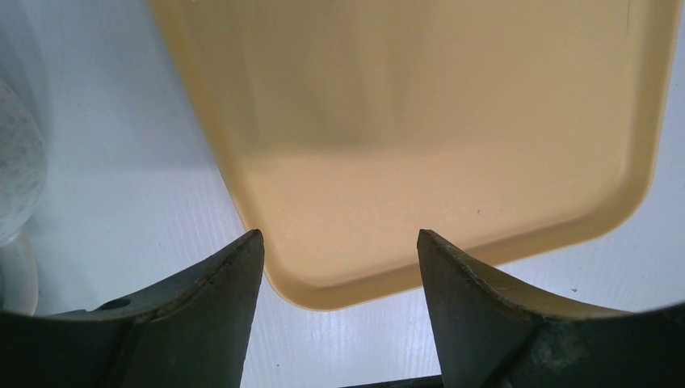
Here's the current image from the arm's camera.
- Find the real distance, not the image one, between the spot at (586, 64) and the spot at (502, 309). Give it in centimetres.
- 16.3 cm
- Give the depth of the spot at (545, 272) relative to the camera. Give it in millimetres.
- 231 mm
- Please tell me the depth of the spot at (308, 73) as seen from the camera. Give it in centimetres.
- 16.2 cm
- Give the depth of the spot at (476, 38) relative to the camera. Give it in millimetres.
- 163 mm
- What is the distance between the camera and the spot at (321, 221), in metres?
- 0.196 m
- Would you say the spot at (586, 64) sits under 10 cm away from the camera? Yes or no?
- no
